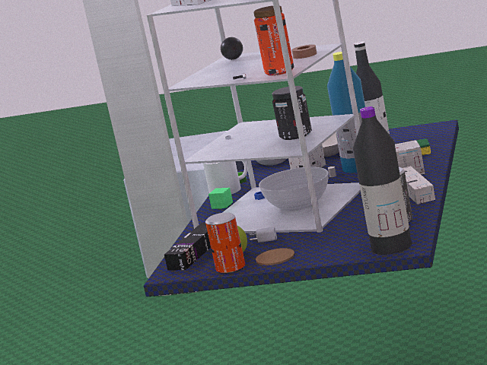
### Please report the distance between the lens and the bottle at (380, 186).
2.60 m from the camera.

### What's the depth to the ball at (231, 48)?
About 3.08 m from the camera.

### More than 1.8 m between the camera and the box at (418, 186)? True or false?
True

### the camera and the surface at (227, 268) less than 2 m apart? True or false?
False

